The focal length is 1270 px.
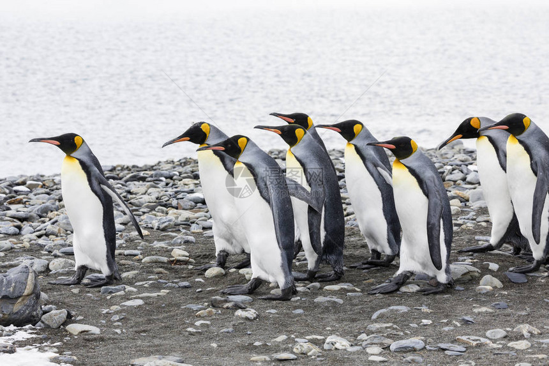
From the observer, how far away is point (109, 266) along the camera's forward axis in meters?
8.09

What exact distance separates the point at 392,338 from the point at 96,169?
2.99 metres

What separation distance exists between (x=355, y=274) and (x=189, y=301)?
1402 millimetres

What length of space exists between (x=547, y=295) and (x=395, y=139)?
137 centimetres

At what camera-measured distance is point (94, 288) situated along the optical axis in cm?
796

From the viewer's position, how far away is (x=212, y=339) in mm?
6172

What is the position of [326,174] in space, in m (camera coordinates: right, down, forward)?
(0.34, -0.06, 8.34)

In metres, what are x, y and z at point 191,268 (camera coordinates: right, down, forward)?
(-0.58, 0.59, 8.84)

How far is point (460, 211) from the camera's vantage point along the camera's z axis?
11336 millimetres

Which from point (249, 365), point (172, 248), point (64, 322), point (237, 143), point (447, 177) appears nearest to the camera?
point (249, 365)

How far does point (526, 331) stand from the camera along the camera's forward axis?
588 cm

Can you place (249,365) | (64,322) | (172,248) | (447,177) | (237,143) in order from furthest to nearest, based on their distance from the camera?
(447,177) → (172,248) → (237,143) → (64,322) → (249,365)

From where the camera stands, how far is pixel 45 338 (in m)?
6.13

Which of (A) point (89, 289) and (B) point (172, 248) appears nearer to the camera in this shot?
(A) point (89, 289)

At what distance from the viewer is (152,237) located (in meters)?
10.6

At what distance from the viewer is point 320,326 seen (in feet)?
21.2

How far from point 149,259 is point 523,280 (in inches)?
112

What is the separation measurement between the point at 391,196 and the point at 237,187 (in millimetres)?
1347

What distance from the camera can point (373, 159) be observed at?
8.78m

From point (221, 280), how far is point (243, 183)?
82 centimetres

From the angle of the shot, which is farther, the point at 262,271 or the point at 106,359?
the point at 262,271

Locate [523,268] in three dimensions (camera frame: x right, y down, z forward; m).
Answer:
(1.55, 0.53, 7.94)
